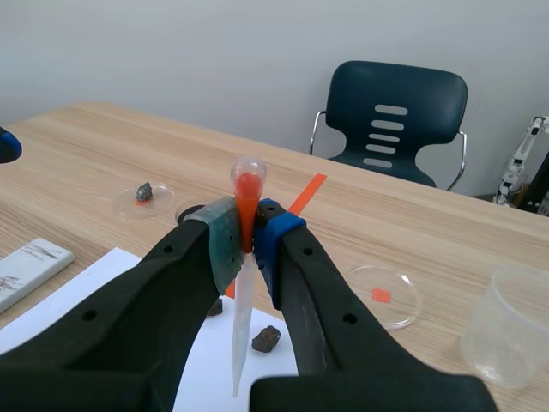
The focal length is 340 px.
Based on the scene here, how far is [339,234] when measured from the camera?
48.7cm

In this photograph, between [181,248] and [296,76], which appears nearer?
[181,248]

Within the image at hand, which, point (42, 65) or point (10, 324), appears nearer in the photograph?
point (10, 324)

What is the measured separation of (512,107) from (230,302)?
5.119 ft

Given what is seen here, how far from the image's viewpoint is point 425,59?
4.023 ft

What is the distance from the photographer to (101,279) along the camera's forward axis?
1.279ft

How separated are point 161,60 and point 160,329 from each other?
47.01 inches

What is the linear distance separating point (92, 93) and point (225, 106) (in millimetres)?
448

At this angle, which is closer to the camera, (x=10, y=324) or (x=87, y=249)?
(x=10, y=324)

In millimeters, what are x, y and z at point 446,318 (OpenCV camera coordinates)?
(188, 129, 376)

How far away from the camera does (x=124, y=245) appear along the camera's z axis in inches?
17.45

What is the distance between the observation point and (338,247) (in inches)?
18.24

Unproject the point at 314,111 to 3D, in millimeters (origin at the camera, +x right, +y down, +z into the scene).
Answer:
(131, -355, 1276)

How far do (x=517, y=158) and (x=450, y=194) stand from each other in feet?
4.170

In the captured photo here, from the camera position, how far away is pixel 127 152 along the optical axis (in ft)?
2.163

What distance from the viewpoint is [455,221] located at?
20.74 inches

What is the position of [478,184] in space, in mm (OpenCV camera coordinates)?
(1020, -106, 1711)

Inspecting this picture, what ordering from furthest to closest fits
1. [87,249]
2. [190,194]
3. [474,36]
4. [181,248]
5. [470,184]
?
[470,184], [474,36], [190,194], [87,249], [181,248]

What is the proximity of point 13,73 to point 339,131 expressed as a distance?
1.112 m

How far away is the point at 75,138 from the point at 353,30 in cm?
92.1

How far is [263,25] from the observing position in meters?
1.083

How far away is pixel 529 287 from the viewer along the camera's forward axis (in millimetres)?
309

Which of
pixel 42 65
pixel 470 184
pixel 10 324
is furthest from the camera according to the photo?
pixel 470 184
